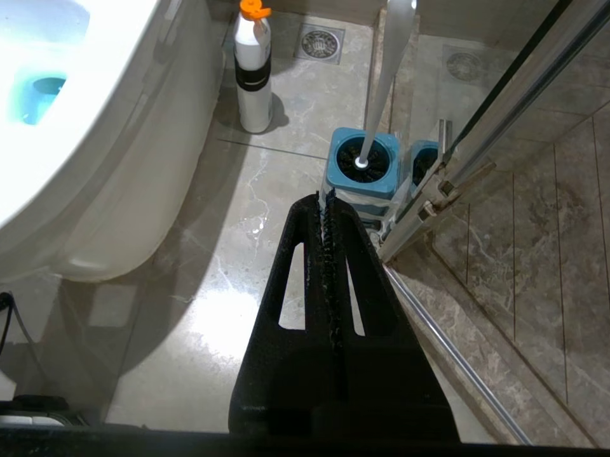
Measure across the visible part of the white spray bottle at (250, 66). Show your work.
True span ≈ 5.6 cm
Opposite edges: (235, 66), (270, 66)
Span in pixels = 270 - 235 = 35 px
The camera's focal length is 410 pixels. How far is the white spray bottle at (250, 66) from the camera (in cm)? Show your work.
Depth = focal length × true span / span in pixels = 410 × 5.6 / 35 = 65.6 cm
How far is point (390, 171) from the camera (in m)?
0.588
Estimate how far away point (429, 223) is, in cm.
48.5
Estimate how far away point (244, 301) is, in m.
0.701
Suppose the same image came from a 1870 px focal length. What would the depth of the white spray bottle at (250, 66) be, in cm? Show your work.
Depth = focal length × true span / span in pixels = 1870 × 5.6 / 35 = 299.2 cm
